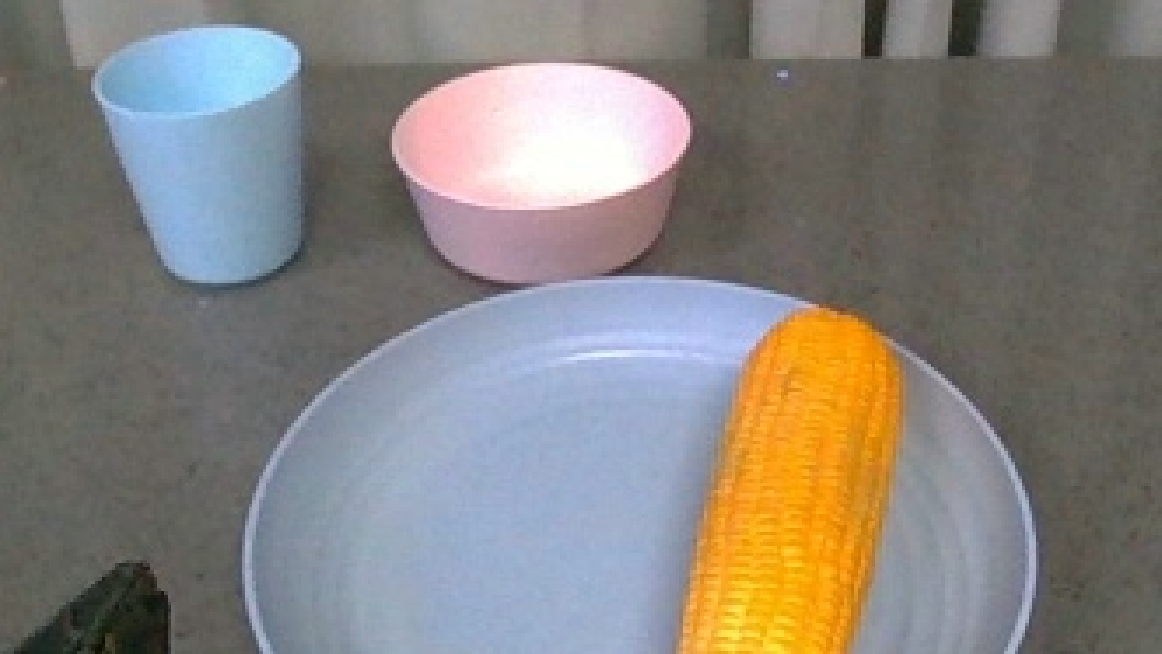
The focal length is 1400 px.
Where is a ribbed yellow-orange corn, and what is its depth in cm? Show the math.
Location: (806, 466)
Edge pixels: (705, 520), (872, 557)
Span in the image = √((872 - 705)² + (557 - 520)²) = 171 px
Physical span ≈ 4.6 cm
Distance = focal length × physical span / span in the image = 1400 × 4.6 / 171 = 37.7 cm
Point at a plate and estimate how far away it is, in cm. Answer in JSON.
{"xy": [470, 526], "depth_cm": 42.9}
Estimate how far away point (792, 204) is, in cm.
60.2
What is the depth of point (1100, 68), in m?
0.718
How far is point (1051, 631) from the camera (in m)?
0.401
